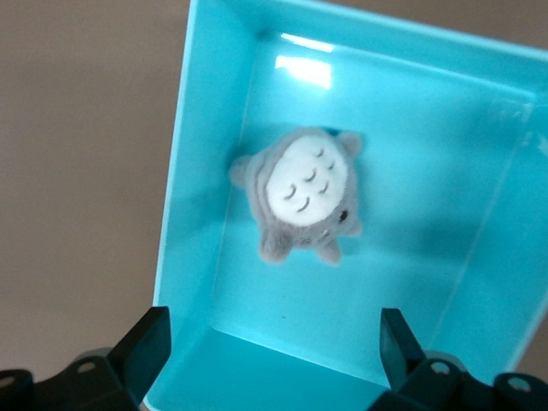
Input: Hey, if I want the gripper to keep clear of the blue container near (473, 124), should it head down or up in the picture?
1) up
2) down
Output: 2)
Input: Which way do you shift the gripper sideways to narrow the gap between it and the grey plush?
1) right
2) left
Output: 2)
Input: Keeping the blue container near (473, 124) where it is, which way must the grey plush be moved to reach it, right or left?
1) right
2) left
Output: 1)
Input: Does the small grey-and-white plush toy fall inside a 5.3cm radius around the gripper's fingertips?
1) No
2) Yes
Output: 1)
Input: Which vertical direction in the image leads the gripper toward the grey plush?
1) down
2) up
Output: 2)
